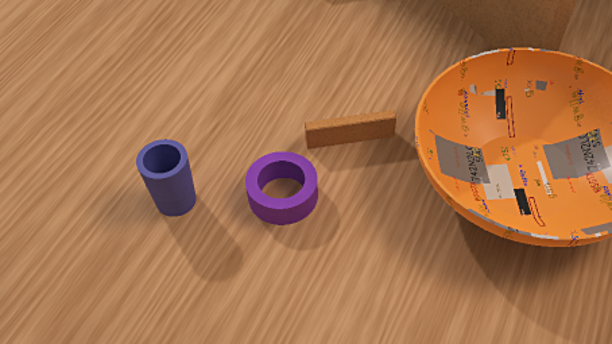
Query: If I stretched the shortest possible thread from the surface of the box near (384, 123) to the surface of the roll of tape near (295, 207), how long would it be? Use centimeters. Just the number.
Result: 2.0
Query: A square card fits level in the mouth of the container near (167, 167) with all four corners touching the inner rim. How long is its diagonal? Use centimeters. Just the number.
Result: 2.4
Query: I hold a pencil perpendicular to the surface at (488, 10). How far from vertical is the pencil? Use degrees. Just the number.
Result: 90
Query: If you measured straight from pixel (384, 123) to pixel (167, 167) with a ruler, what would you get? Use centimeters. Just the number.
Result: 15.5
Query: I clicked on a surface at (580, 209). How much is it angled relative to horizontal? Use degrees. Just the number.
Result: 28
